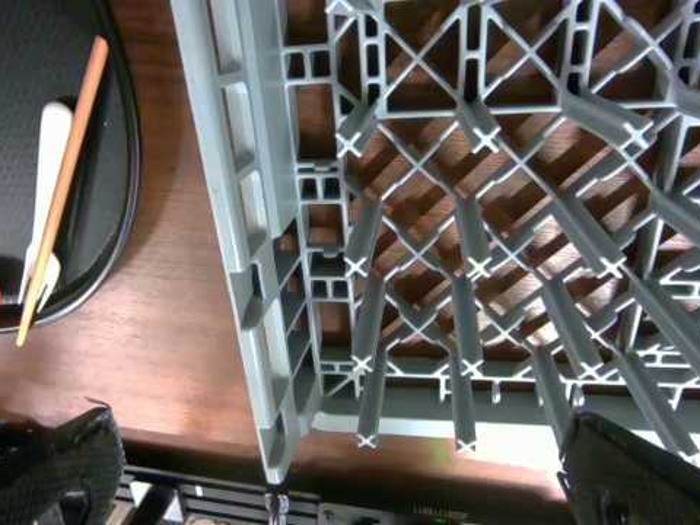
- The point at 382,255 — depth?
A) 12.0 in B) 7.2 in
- A
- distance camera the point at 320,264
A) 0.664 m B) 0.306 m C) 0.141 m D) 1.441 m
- B
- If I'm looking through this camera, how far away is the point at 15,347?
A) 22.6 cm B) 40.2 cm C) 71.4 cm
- B
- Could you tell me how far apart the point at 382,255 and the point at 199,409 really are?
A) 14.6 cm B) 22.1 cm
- B
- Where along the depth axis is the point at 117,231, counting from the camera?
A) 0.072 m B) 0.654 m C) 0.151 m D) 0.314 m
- D
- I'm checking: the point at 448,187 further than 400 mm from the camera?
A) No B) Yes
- A
